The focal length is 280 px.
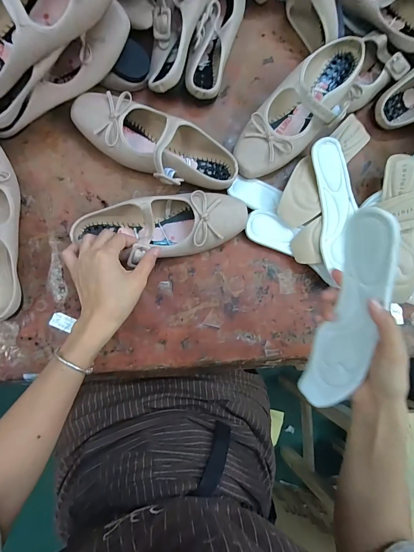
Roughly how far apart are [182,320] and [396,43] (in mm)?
549

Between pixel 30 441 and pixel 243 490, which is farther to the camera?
pixel 243 490

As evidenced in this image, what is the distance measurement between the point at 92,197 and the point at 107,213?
0.043m

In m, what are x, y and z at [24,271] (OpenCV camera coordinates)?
(-0.254, -0.007, 0.396)

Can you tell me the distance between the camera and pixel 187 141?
428 millimetres

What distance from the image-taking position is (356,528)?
1.050 ft

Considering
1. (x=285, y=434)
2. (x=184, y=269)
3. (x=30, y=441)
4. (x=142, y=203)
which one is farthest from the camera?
(x=285, y=434)

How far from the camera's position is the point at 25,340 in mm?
386

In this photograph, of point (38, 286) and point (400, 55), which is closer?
point (38, 286)

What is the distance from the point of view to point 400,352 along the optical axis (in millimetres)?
276

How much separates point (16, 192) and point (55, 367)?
9.42 inches

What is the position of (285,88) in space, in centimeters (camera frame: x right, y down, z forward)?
(11.4, -27.4, 41.5)

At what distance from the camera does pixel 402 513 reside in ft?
1.006

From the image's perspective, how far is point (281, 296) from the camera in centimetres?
45.1

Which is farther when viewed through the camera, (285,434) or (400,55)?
(285,434)

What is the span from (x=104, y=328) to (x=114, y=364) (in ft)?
0.345

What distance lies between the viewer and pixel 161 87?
407 mm

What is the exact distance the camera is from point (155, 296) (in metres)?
0.419

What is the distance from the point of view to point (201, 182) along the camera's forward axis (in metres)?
0.420

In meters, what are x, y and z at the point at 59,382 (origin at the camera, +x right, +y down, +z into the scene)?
(-0.159, 0.115, 0.308)

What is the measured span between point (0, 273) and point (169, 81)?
353 mm

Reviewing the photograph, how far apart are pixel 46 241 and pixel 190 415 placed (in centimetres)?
33.7

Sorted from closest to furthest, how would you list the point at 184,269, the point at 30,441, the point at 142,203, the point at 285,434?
the point at 30,441 → the point at 142,203 → the point at 184,269 → the point at 285,434
